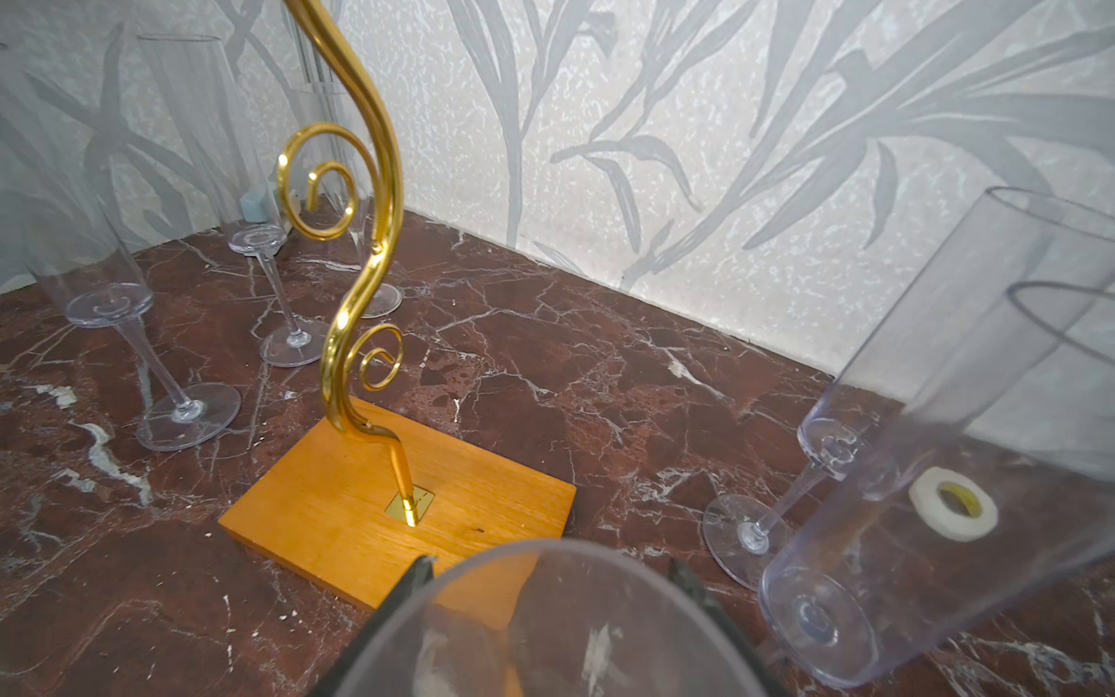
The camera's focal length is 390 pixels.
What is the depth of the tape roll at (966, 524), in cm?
10.7
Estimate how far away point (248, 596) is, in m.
0.246
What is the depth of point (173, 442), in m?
0.316
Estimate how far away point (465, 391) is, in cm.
38.7
